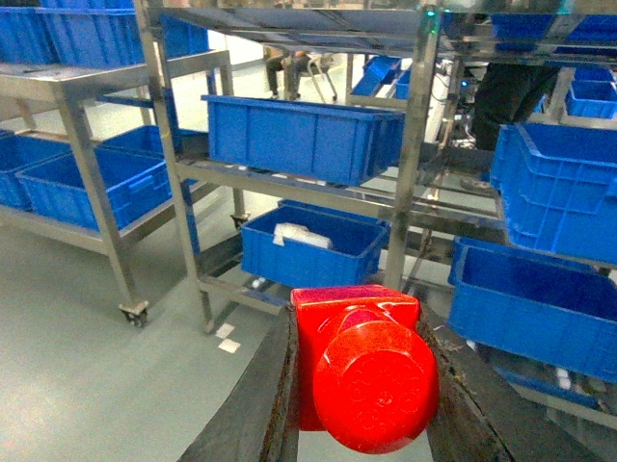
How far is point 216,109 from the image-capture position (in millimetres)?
1036

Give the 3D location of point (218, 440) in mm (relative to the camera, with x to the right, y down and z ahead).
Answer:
(-15, 32, 61)

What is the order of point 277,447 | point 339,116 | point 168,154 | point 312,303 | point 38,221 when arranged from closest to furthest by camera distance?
point 277,447 < point 312,303 < point 339,116 < point 168,154 < point 38,221

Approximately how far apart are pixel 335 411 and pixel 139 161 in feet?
5.528

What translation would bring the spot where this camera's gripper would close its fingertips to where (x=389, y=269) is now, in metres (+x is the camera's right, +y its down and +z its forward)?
(0.179, 0.048, 0.860)

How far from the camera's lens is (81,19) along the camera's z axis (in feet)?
4.034

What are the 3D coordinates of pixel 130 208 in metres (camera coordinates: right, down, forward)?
(-0.644, -0.113, 1.360)

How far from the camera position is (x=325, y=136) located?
93.4 cm

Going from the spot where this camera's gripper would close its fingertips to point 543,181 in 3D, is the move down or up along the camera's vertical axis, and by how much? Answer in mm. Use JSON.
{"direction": "up", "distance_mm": 119}

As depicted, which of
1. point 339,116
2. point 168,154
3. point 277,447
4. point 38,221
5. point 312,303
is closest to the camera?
point 277,447

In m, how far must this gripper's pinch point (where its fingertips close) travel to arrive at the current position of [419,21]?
0.762

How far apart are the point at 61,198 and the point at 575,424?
1828mm

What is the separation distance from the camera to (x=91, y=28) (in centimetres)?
123.0

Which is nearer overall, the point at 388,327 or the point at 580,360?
the point at 388,327

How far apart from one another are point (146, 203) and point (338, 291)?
1.470 metres

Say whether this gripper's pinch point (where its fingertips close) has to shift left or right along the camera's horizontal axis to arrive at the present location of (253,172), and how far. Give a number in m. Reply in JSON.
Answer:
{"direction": "left", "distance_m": 0.171}

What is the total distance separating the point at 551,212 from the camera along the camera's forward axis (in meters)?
0.636

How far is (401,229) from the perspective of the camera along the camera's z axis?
894 millimetres

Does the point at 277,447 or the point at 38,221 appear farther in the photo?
the point at 38,221

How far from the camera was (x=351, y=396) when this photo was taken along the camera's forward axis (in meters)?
0.072

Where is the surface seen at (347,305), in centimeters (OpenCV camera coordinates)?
(0.8, 1.6, 9.3)

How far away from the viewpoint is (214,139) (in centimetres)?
107.3

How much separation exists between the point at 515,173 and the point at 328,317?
3.031ft

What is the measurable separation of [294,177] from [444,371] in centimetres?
95.2

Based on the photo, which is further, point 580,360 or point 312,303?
point 580,360

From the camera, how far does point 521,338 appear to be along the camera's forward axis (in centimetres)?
104.0

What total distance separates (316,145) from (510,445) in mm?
932
